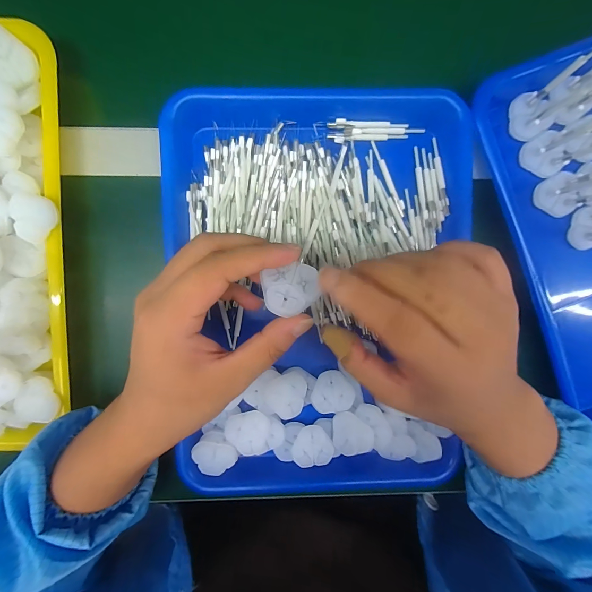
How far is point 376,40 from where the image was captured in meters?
0.68

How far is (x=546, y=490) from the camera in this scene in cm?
21.4

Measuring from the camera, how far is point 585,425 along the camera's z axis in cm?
23.0

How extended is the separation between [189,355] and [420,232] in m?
0.22

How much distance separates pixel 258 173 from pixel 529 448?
284 millimetres

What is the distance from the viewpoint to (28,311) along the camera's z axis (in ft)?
0.79

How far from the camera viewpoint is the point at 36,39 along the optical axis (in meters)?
0.23

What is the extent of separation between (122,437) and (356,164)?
0.27m

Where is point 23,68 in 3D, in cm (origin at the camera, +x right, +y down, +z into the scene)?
(-21.1, -17.5, 23.1)

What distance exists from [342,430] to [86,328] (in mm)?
241

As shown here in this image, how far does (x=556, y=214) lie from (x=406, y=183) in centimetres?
14.0

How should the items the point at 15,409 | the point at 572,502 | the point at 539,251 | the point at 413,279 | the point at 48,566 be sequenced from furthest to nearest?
the point at 539,251, the point at 15,409, the point at 572,502, the point at 48,566, the point at 413,279

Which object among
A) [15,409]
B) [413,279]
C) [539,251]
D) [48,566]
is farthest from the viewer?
[539,251]

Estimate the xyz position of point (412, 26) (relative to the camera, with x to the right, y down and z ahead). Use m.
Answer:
(0.241, -0.559, 0.650)

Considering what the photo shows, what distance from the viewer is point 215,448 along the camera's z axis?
25.4 centimetres

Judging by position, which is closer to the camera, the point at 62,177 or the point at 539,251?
the point at 62,177

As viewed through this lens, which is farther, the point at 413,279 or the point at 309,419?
the point at 309,419

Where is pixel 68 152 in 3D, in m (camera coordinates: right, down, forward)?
(-0.190, -0.119, 0.250)

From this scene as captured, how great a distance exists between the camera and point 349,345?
194mm

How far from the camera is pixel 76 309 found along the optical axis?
10.15 inches

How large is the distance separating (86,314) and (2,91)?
175 mm

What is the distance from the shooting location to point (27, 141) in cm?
23.9

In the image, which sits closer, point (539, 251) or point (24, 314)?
point (24, 314)
